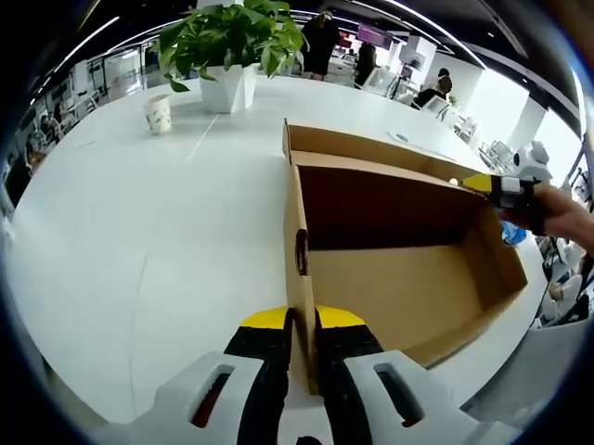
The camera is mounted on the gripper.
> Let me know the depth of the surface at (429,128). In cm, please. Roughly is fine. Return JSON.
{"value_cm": 68}
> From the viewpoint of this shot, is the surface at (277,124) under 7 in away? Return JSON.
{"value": false}
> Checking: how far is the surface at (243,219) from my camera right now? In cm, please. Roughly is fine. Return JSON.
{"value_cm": 22}
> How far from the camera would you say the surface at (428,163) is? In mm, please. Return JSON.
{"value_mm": 322}
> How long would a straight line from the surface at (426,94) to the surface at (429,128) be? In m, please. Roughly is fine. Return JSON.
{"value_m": 2.33}
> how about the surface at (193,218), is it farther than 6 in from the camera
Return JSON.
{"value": true}
